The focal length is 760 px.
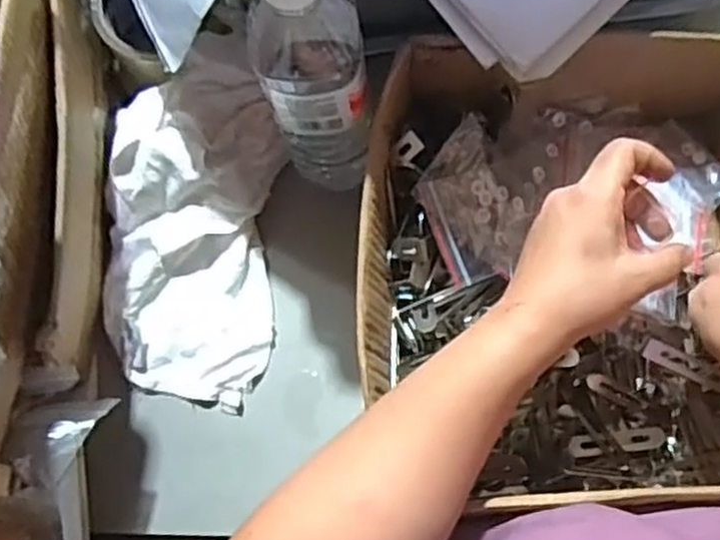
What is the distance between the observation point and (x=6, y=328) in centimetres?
45.3

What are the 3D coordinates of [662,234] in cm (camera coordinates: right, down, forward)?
(17.6, -2.0, 42.5)

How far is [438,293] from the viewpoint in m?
0.513

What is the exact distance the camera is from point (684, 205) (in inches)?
20.67

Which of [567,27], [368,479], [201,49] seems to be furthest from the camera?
[201,49]

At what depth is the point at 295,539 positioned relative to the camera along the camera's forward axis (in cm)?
35.8

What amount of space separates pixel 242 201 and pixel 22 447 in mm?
222

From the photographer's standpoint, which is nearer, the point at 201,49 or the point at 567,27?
the point at 567,27

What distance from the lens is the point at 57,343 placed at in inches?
18.72

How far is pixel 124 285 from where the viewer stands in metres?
0.586

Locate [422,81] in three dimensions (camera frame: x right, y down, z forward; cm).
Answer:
(4.6, -12.7, 54.7)

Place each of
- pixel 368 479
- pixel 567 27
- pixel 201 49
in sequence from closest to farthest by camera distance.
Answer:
pixel 368 479 → pixel 567 27 → pixel 201 49

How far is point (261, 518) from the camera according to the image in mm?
376

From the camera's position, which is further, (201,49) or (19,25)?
(201,49)

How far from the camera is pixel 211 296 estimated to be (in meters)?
0.584

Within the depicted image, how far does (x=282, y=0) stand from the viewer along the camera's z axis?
1.327 ft

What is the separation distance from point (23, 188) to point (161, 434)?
0.652ft

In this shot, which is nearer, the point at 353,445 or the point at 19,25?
the point at 353,445

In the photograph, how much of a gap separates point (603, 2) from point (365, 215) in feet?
0.603

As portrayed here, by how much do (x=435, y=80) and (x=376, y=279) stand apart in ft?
0.519

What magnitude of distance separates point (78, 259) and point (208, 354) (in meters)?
0.119

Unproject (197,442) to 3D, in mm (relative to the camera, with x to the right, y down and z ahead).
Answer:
(-115, 128, 563)
